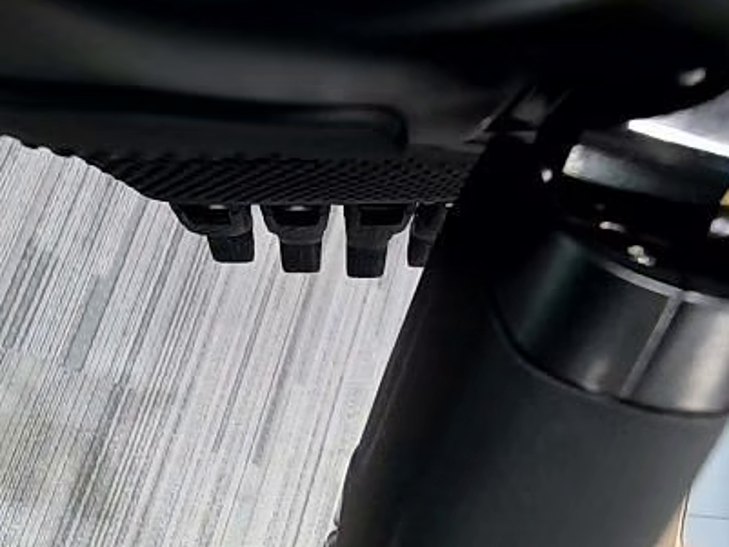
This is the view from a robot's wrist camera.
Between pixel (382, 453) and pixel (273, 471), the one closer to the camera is pixel (382, 453).
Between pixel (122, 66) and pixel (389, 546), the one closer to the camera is pixel (122, 66).
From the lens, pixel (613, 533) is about 6.7 cm away.
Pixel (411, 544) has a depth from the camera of 7.1 cm.
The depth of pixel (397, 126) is 6.0 cm.
